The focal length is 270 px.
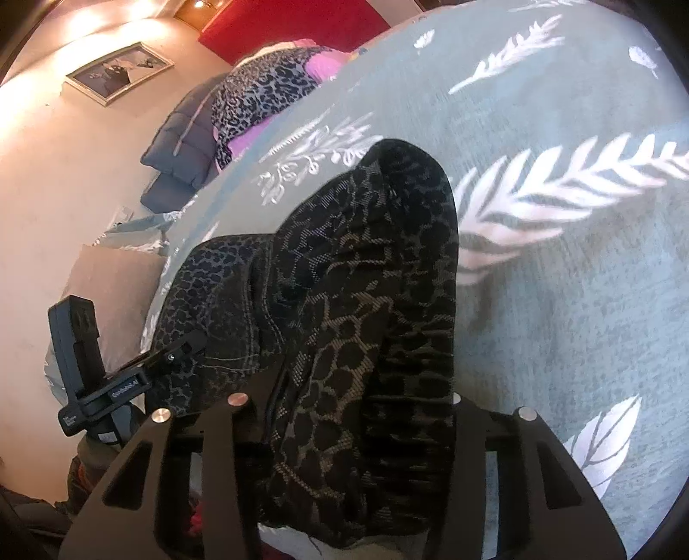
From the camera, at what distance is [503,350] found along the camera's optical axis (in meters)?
0.106

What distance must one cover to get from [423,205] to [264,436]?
0.102m

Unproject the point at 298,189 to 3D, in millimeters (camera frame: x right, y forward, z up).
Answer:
(-62, 358, 133)

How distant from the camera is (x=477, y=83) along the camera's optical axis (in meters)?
0.210

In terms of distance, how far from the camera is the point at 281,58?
77.4 centimetres

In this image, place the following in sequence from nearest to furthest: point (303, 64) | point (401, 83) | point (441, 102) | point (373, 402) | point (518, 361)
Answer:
point (373, 402)
point (518, 361)
point (441, 102)
point (401, 83)
point (303, 64)

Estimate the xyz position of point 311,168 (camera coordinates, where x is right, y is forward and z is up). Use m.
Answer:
(-0.046, 0.368, 0.170)

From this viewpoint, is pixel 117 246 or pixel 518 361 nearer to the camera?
pixel 518 361

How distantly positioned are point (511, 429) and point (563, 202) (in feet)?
0.432

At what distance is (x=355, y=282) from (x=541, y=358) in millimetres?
93

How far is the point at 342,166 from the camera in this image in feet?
0.997

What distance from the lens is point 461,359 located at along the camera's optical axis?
0.118m

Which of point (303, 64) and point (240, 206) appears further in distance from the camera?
point (303, 64)

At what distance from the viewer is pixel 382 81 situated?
0.369m

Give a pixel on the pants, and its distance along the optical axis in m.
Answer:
(365,267), 0.089 m

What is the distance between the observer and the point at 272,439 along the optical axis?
6.8cm

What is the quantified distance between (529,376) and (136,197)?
1745 mm

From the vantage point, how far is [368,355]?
0.076m
